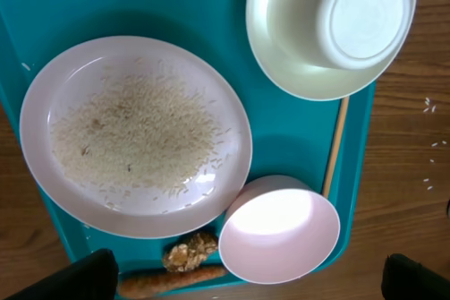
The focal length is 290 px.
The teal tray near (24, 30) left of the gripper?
Yes.
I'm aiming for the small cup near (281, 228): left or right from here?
right
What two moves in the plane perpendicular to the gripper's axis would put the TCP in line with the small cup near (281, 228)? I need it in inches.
1.4 to the right / 5.6 down
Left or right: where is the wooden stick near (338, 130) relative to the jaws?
right
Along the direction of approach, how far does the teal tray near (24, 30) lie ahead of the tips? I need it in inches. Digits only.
6.4
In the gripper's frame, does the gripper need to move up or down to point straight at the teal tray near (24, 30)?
up
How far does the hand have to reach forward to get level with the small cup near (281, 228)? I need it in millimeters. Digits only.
195
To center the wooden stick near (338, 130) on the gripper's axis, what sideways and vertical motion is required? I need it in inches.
3.4 to the right / 1.0 down
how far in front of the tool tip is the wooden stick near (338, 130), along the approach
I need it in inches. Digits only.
7.8
